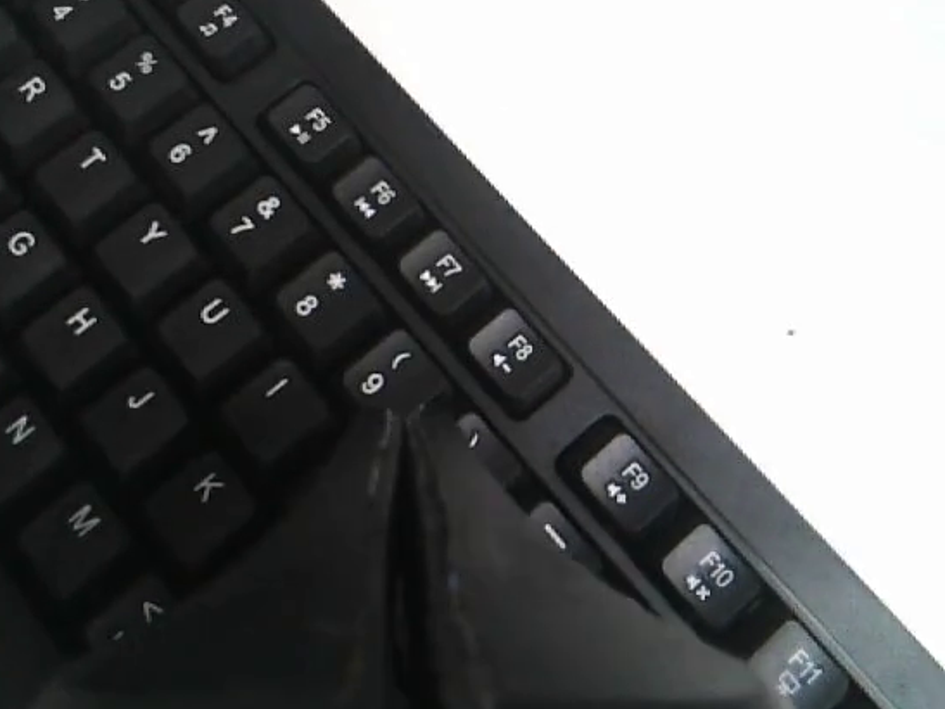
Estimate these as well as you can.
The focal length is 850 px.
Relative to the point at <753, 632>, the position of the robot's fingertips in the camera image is higher.
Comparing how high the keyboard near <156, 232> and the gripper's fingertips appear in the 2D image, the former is higher.
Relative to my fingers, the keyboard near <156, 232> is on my left.
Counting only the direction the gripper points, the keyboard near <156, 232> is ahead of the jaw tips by 1.9 inches.
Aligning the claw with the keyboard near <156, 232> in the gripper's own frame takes 1.7 inches to the left and 1.0 inches up.
